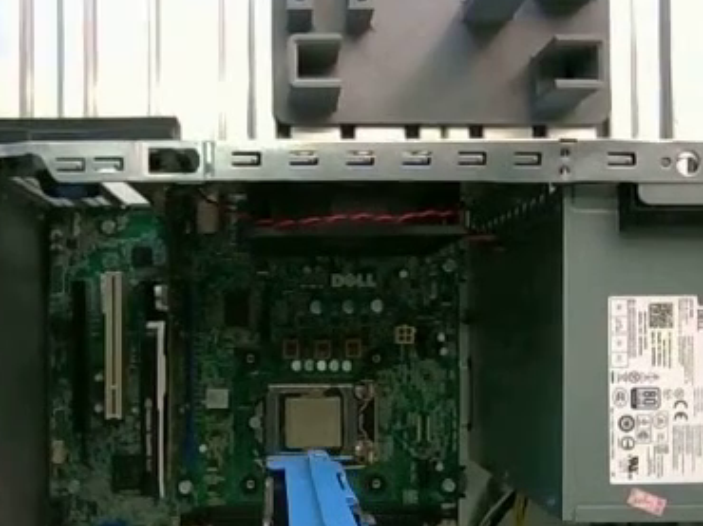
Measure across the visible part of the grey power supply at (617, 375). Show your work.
Actual span ~ 13.7 cm
Edge pixels: (617, 187), (617, 521)
Span in pixels = 521 - 187 = 334 px
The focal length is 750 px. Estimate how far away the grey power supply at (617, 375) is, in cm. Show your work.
Depth = focal length * actual span / span in pixels = 750 * 13.7 / 334 = 30.8 cm
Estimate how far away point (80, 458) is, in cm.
44.4
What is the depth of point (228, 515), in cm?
44.2
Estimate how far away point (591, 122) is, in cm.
46.1
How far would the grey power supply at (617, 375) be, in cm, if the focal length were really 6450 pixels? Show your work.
Depth = focal length * actual span / span in pixels = 6450 * 13.7 / 334 = 264.6 cm
